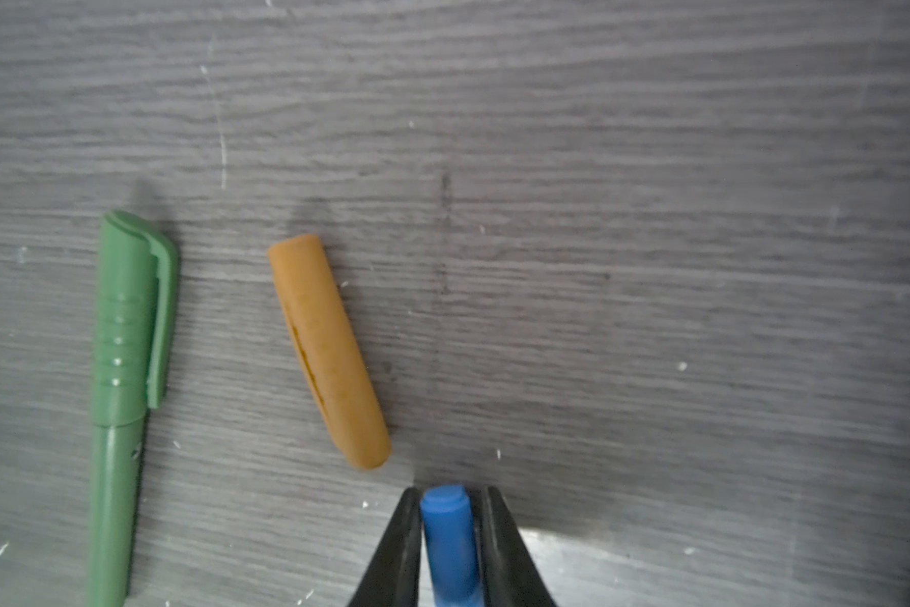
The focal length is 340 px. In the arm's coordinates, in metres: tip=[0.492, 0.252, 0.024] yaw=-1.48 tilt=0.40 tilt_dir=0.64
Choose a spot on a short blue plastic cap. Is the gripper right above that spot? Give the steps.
Short blue plastic cap: at (448, 533)
Spot straight below the gripper: (449, 504)
Error right in the picture ≈ 0.002 m
Error up in the picture ≈ 0.003 m
Picture right, in the arm's axes = (cos(yaw), sin(yaw)) = (cos(-1.48), sin(-1.48)) = (0.091, -0.996)
Picture up, in the arm's axes = (-sin(yaw), cos(yaw)) = (0.996, 0.091)
Move = error right × picture right + error up × picture up = 0.002 × (0.091, -0.996) + 0.003 × (0.996, 0.091) = (0.003, -0.002) m
New position = tip + move = (0.492, 0.252) + (0.003, -0.002) = (0.495, 0.250) m
Length of the move = √(0.003² + (-0.002)²) = 0.004 m
Lined up (within 0.02 m)? 0.004 < 0.02, so yes
